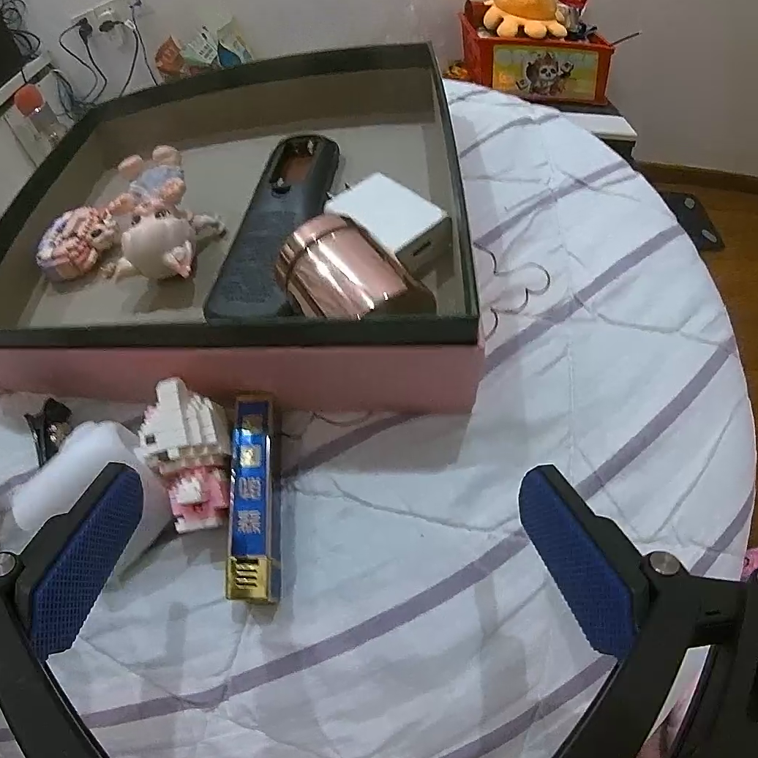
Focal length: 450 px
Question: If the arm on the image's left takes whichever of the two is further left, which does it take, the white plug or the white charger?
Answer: the white plug

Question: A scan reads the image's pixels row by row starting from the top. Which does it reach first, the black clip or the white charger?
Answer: the white charger

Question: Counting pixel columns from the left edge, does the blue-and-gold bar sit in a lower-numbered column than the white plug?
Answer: no

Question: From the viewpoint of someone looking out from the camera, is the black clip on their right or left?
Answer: left

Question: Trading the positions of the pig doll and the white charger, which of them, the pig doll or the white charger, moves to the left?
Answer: the white charger

